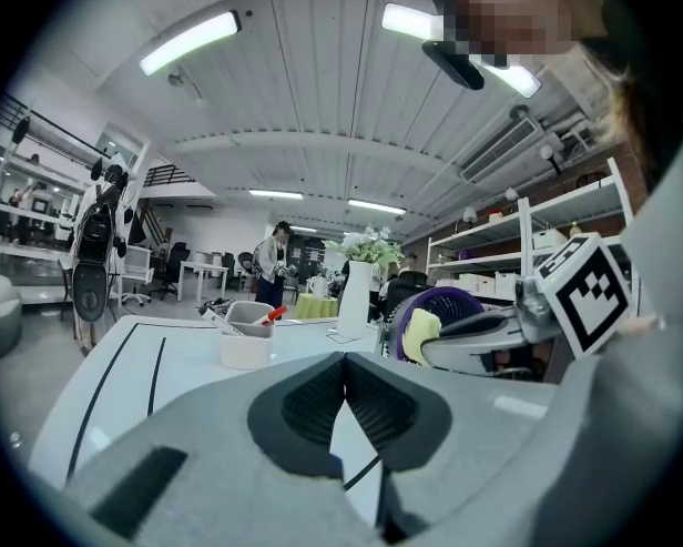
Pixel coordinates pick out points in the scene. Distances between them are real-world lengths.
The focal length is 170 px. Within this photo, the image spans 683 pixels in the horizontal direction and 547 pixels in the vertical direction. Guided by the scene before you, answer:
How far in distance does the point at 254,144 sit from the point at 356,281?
279.7cm

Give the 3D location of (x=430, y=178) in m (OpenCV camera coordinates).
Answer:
(1.526, -1.632, 2.426)

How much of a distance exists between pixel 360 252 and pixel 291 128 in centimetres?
248.6

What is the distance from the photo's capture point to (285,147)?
7.278ft

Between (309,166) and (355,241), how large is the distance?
9.759 feet

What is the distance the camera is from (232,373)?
8.95 inches

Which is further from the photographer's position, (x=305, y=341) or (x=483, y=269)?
(x=483, y=269)

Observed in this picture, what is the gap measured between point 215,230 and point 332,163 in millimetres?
3850

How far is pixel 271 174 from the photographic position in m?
3.087

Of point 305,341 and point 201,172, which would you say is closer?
point 305,341

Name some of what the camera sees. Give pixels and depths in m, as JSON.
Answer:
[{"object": "yellow cloth", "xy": [431, 323], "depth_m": 0.166}]

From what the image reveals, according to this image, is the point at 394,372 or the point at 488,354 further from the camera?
the point at 488,354

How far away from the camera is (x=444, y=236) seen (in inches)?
142.26

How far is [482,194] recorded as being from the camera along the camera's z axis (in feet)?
7.787

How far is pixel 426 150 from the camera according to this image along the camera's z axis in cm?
187.0

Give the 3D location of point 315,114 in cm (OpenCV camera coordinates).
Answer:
(-33.0, -196.0, 158.4)

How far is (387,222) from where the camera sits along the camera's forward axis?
4721mm

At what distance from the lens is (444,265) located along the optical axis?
8.234 ft
